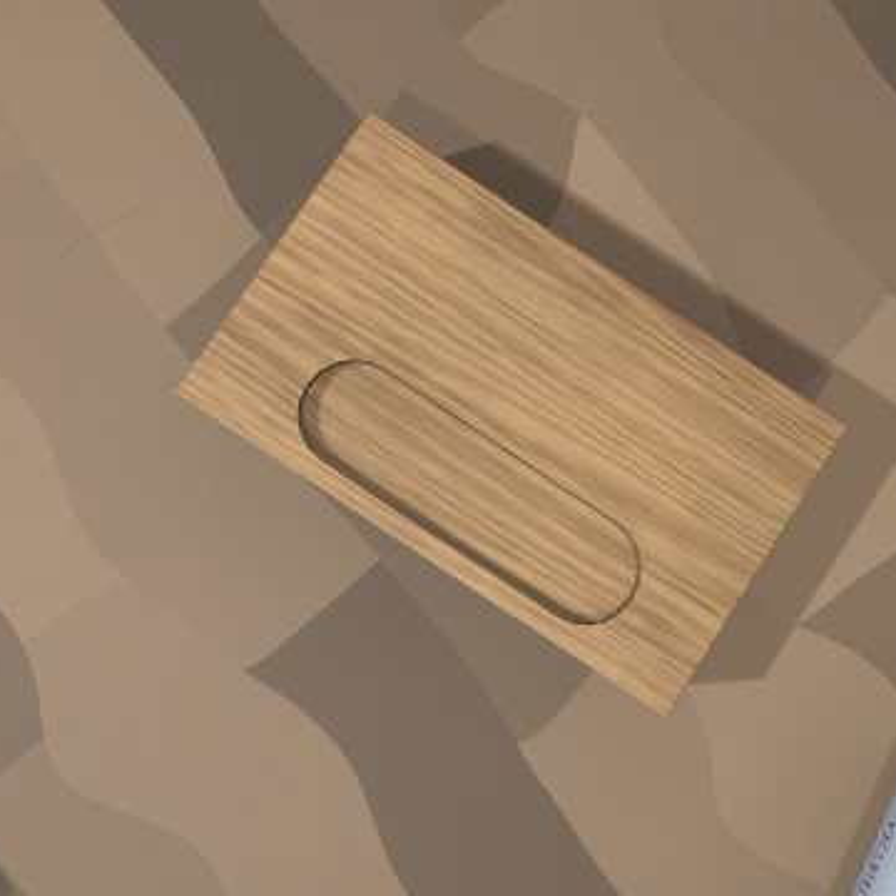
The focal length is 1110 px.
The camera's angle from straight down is 5 deg.
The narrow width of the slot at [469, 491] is 1.0 inches.
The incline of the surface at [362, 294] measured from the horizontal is 0 deg.
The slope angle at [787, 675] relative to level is 0 deg.
